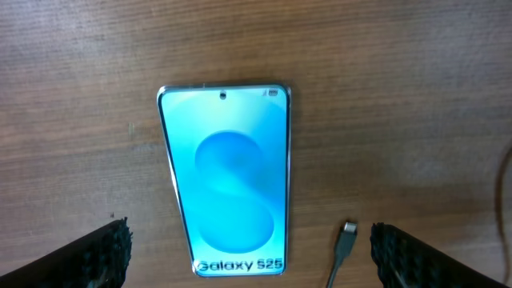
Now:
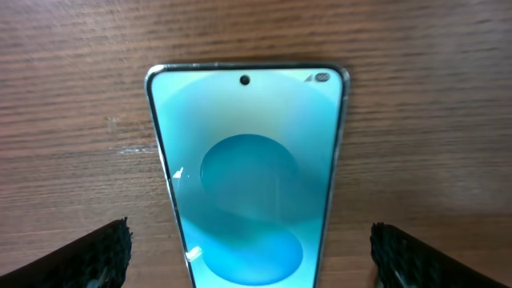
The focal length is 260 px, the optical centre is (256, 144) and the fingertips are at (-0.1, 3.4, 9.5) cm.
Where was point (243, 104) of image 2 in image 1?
[222, 111]
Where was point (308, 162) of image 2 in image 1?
[269, 150]
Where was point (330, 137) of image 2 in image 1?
[284, 133]
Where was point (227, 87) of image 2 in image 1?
[211, 101]
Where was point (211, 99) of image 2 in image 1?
[201, 109]
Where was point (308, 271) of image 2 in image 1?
[279, 239]
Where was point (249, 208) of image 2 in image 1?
[231, 187]
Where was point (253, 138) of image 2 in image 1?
[230, 134]
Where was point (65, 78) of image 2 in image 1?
[100, 98]
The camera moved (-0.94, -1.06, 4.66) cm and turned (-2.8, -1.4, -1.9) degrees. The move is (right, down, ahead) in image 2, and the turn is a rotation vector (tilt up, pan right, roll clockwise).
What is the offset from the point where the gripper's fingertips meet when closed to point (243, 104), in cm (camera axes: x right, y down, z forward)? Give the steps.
Match in image 1: (222, 111)
Lens distortion: small, but the shift is too small to rely on once the turn is undone
Depth ≈ 9.5 cm
Right of the camera = (x − centre x) × depth / focal length = (243 − 256) × 9.5 / 260 = -0.5 cm
Down from the camera = (y − centre y) × depth / focal length = (104 − 144) × 9.5 / 260 = -1.5 cm
From the fingertips = (right, down, depth) − fingertips = (-0.5, -1.5, 9.5) − (-0.1, 3.4, 9.5) = (-0.4, -4.9, 0.0) cm
Between the fingers? no
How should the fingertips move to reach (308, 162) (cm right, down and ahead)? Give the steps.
Match in image 1: (269, 150)
Lens distortion: small
With the camera's turn undone = (269, 150) rotated by (2.8, 1.4, 1.9) degrees = (275, 138)
Shift in x = 275 − 308 = -33 px
Pixels from centre = 275 − 256 = 19 px
Depth = (focal length × move right − pixels from centre × move ahead) / shift = (260 × (-0.94) − 19 × 4.66) / (-33) = (-244.4 − 88.54) / (-33) = -332.94 / (-33) = 10.1 cm
Right of the camera = (x − centre x) × depth / focal length = (308 − 256) × 10.1 / 260 = 2.0 cm
Down from the camera = (y − centre y) × depth / focal length = (162 − 144) × 10.1 / 260 = 0.7 cm
From the fingertips = (right, down, depth) − fingertips = (2.0, 0.7, 10.1) − (-0.1, 3.4, 9.5) = (2.1, -2.7, 0.6) cm
Between the fingers? no
